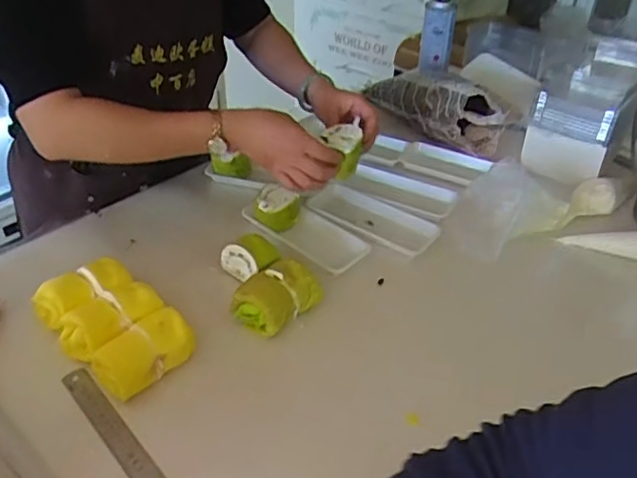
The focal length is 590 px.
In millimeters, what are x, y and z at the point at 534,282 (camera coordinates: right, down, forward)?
(304, 61, 839)

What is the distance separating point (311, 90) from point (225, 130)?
0.201 m

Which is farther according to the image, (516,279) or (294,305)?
(516,279)

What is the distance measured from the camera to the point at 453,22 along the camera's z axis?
1.238 m

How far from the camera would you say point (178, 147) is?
762mm

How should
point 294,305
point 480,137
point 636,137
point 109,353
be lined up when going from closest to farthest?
point 109,353, point 294,305, point 636,137, point 480,137

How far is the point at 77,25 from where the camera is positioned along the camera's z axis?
0.742 metres

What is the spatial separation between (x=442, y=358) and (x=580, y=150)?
423 millimetres

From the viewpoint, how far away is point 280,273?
2.420 ft

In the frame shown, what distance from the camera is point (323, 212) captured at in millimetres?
879

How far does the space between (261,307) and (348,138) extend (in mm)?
276

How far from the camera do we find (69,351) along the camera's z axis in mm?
676

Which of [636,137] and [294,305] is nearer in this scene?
[294,305]

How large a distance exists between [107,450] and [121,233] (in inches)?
13.79

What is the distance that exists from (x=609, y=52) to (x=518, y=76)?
0.665 feet

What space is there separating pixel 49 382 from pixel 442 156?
2.334ft

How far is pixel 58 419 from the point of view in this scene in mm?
616

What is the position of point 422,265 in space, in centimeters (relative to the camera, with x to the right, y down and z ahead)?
(14.4, 3.6, 82.8)

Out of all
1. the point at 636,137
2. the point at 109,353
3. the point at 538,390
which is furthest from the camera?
the point at 636,137

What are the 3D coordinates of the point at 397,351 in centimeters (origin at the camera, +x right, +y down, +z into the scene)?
(10.5, 15.1, 79.4)

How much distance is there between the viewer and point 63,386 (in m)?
0.650

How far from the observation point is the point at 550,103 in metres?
0.978

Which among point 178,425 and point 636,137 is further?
point 636,137
